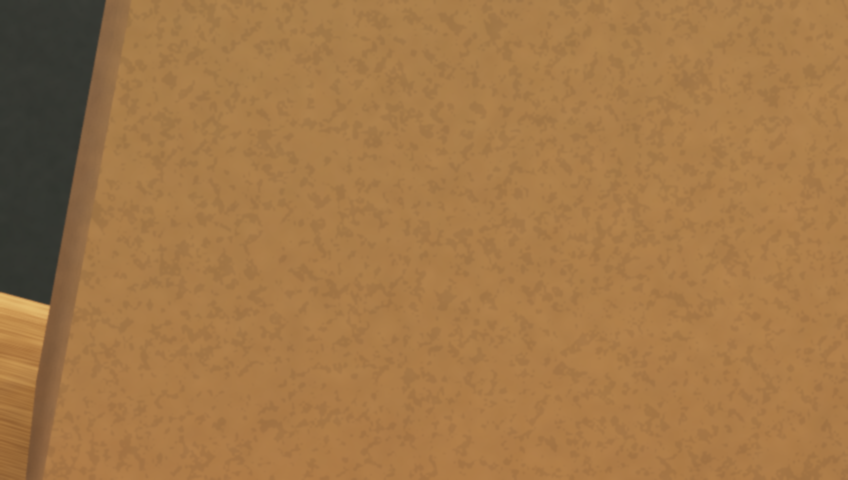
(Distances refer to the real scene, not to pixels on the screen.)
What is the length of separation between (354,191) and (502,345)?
51 mm

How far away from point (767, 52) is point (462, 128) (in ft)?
0.246

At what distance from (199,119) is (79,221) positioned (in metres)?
0.131

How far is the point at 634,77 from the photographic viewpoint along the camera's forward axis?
585mm

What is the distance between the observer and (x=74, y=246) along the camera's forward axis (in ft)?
2.296

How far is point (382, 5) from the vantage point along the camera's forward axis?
1.885ft

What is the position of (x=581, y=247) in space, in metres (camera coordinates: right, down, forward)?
(0.037, 0.002, 0.589)

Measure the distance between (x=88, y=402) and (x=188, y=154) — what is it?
63 mm

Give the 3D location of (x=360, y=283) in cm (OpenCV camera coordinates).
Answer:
(-1.5, 1.0, 58.3)

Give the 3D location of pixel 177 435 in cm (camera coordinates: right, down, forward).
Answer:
(-5.8, 4.6, 58.3)

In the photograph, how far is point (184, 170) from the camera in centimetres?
57.4

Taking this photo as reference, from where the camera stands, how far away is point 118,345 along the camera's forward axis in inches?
22.75

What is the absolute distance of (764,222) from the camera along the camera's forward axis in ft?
1.949

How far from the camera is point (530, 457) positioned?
0.595 meters

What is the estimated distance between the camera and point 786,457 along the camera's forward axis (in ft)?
1.980

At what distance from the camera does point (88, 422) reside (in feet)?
1.902

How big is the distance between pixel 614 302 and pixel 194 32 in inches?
4.67

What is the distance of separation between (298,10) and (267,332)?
76 millimetres
